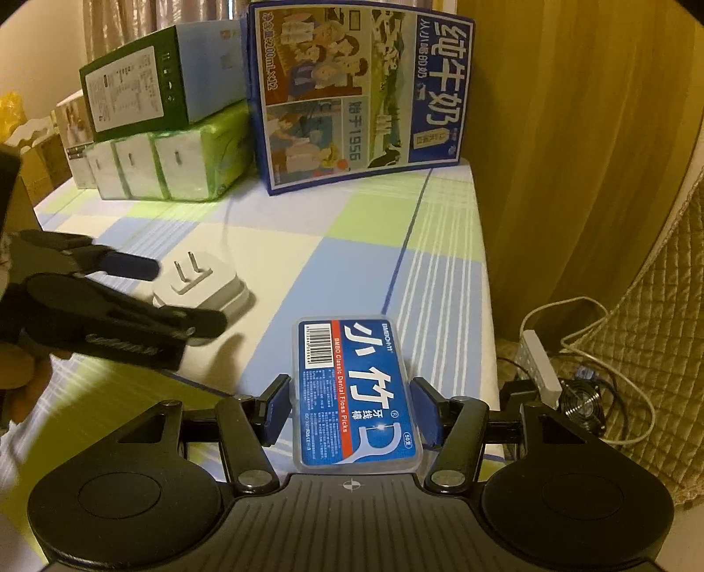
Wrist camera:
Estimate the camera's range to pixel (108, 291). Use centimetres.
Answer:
Roughly 13.2cm.
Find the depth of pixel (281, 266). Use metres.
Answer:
I'd estimate 0.276m.
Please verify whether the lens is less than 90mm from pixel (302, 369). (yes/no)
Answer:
No
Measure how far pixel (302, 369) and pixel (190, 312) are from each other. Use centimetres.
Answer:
Around 8.5cm, point to point.
